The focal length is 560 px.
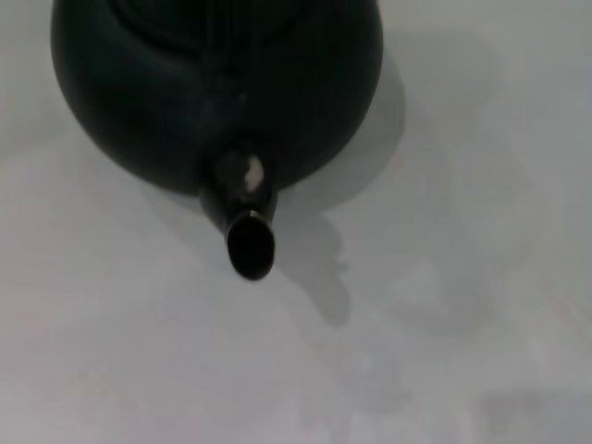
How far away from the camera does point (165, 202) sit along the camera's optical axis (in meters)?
0.244

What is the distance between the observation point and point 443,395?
22.1cm

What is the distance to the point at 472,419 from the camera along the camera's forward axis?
0.218 meters

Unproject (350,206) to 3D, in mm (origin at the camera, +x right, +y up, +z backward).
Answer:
(21, 7, -248)

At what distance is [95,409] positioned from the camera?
0.213m

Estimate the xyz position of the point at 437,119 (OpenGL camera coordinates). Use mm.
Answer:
(64, 49, -265)

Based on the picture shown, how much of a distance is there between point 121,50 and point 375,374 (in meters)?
0.150

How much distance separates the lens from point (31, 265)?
0.231 meters

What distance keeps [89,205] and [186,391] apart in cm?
9.0

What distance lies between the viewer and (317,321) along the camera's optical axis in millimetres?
229

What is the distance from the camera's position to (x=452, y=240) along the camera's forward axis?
0.803 feet

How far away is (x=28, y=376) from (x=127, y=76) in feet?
0.397

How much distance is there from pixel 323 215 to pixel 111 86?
4.05 inches

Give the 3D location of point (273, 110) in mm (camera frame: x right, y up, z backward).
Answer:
(-9, 37, -183)

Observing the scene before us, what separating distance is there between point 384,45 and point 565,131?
0.313ft

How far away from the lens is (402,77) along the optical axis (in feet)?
0.894

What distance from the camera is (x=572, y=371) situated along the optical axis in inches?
8.94
